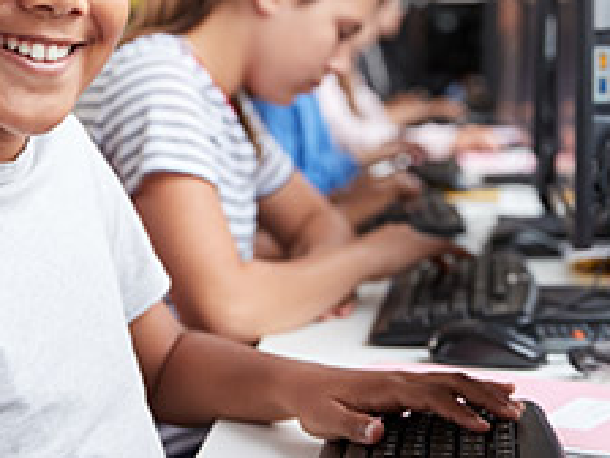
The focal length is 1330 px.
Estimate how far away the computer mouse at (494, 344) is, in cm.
137.5
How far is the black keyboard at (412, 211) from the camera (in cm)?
218.1
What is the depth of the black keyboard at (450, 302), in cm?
162.4
